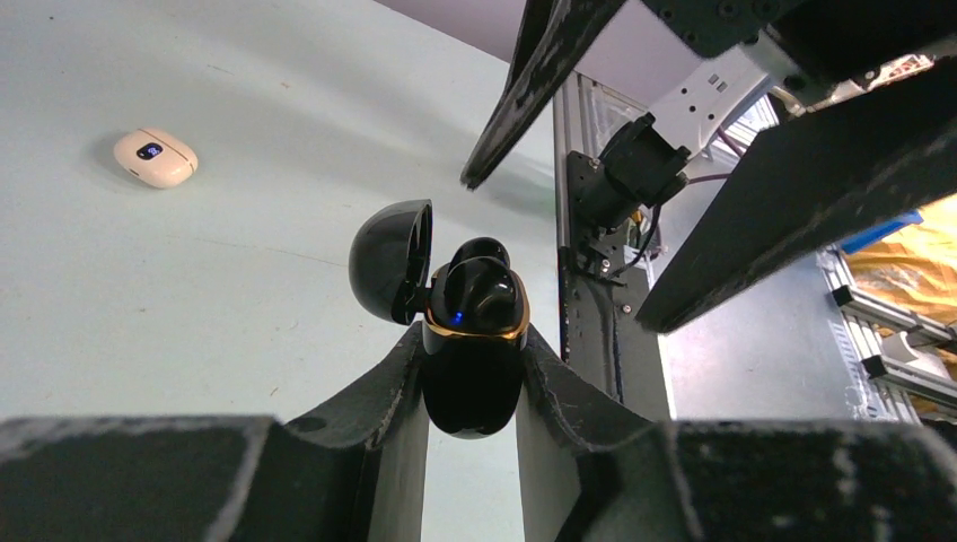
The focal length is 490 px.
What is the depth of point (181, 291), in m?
0.36
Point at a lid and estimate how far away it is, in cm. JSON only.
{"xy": [389, 253], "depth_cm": 9.6}
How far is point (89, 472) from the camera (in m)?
0.03
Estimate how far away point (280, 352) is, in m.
0.36
